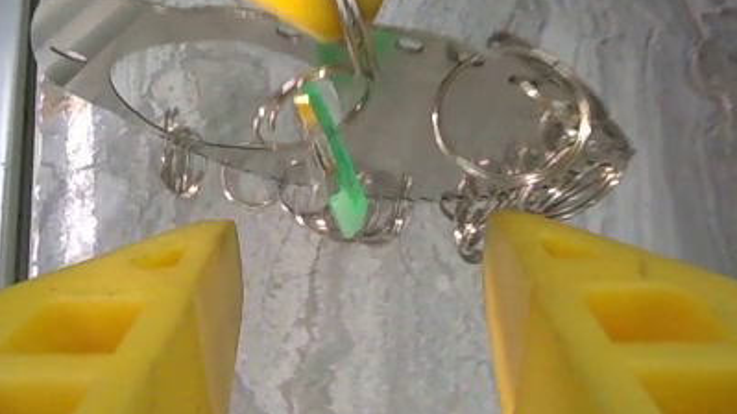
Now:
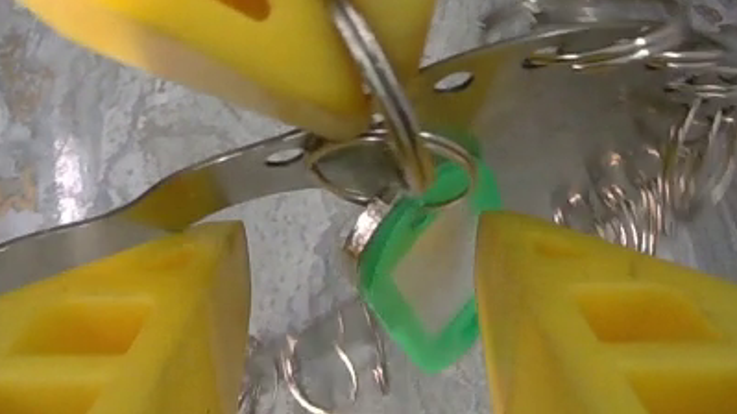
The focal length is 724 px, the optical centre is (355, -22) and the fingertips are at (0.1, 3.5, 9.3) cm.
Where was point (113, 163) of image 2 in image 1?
[156, 78]
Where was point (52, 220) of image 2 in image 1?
[100, 126]
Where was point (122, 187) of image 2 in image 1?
[164, 100]
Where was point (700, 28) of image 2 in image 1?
[704, 9]
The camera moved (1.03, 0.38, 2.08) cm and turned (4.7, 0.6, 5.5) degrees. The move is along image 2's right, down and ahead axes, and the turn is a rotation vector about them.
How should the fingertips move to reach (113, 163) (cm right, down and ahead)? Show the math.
Same point in image 1: (156, 78)
Lens distortion: small
With the camera's turn undone = (156, 78) rotated by (-4.7, -0.6, -5.5) degrees = (158, 159)
Disparity in x = 158 - 113 = 45 px
Pixels from centre = 158 - 355 = -197 px
Depth = (focal length * move right - pixels from centre * move ahead) / disparity = (724 * 1.03 - (-197) * 2.08) / 45 = (745.72 - (-409.76)) / 45 = 1155.48 / 45 = 25.7 cm
Right of the camera = (x - centre x) * depth / focal length = (113 - 355) * 25.7 / 724 = -8.6 cm
Down from the camera = (y - centre y) * depth / focal length = (163 - (-22)) * 25.7 / 724 = 6.6 cm
Offset = (right, down, depth) - fingertips = (-8.6, 6.6, 25.7) - (0.1, 3.5, 9.3) = (-8.7, 3.1, 16.4) cm
If I closed now, would that point be between the fingertips? no
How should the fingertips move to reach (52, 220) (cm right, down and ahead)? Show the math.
Same point in image 1: (100, 126)
Lens distortion: small
With the camera's turn undone = (100, 126) rotated by (-4.7, -0.6, -5.5) degrees = (104, 215)
Disparity in x = 104 - 52 = 52 px
Pixels from centre = 104 - 355 = -251 px
Depth = (focal length * move right - pixels from centre * move ahead) / disparity = (724 * 1.03 - (-251) * 2.08) / 52 = (745.72 - (-522.08)) / 52 = 1267.8 / 52 = 24.4 cm
Right of the camera = (x - centre x) * depth / focal length = (52 - 355) * 24.4 / 724 = -10.2 cm
Down from the camera = (y - centre y) * depth / focal length = (220 - (-22)) * 24.4 / 724 = 8.2 cm
Offset = (right, down, depth) - fingertips = (-10.2, 8.2, 24.4) - (0.1, 3.5, 9.3) = (-10.3, 4.7, 15.1) cm
If I closed now, would that point be between the fingertips? no
